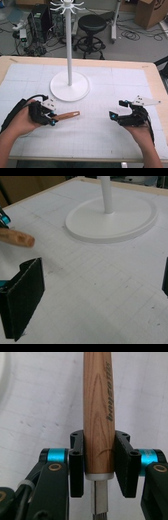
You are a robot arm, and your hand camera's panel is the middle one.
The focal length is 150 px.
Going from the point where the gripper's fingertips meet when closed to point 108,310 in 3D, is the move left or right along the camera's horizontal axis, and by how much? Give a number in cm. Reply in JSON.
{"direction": "right", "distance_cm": 1.9}

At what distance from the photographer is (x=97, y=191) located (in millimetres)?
495

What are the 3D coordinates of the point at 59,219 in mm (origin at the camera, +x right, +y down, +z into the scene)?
(-64, -105, 397)

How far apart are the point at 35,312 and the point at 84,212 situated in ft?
0.856

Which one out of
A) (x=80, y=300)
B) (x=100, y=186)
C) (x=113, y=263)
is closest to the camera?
(x=80, y=300)

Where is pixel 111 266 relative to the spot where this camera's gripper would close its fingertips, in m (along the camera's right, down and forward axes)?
(0.032, 0.004, 0.126)

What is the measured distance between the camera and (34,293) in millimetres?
87

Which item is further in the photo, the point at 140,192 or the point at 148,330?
the point at 140,192

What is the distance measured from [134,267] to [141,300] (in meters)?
0.056

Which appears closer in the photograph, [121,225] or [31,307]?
[31,307]

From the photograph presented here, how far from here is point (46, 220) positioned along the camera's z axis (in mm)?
411

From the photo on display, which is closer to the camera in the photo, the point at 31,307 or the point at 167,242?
the point at 31,307

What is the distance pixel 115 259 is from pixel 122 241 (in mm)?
49

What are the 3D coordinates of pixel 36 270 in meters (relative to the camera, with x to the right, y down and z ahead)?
(-0.028, 0.006, 0.090)

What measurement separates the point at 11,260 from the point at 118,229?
0.720ft

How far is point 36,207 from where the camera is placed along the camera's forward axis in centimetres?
49.9

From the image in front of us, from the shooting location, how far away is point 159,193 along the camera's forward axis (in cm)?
39.6

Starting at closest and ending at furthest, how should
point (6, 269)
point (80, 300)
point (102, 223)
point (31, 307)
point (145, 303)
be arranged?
point (31, 307)
point (145, 303)
point (80, 300)
point (6, 269)
point (102, 223)

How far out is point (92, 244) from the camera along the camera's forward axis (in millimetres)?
288

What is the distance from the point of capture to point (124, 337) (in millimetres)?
160

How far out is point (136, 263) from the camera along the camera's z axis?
23.1 centimetres

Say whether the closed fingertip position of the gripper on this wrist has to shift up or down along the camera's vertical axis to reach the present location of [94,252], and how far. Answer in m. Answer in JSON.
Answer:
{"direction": "up", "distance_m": 0.021}

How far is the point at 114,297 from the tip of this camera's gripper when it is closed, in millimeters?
99

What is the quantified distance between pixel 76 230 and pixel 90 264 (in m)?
0.102

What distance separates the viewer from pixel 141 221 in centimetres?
29.4

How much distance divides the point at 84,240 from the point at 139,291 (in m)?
0.149

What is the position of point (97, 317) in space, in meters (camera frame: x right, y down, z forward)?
(0.016, 0.069, 0.182)
